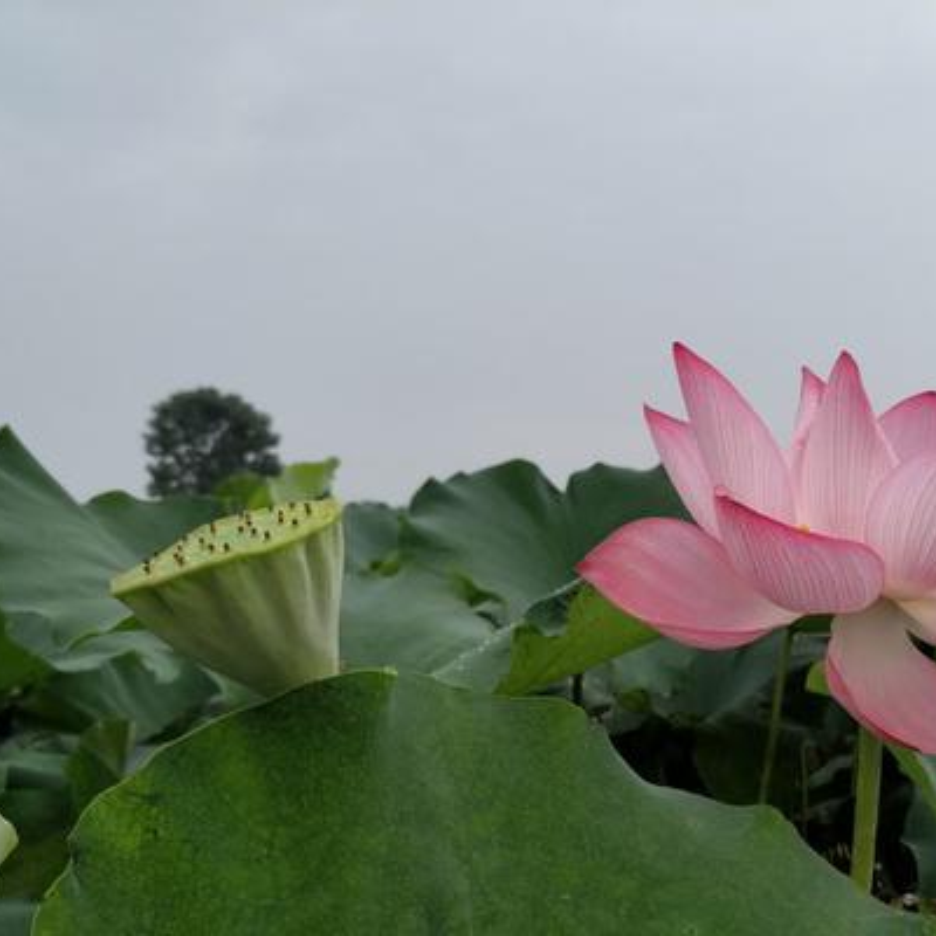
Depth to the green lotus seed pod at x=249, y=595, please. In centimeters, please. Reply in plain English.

About 83.4 cm from the camera.

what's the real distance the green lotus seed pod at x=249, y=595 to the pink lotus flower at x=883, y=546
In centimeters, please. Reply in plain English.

Roughly 25.8 cm in a straight line.

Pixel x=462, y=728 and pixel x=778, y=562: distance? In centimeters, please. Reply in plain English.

That's roughly 14.1 cm.

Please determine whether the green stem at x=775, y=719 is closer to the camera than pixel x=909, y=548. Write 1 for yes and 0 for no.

0

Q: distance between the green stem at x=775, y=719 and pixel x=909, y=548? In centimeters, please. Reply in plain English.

~44.2 cm

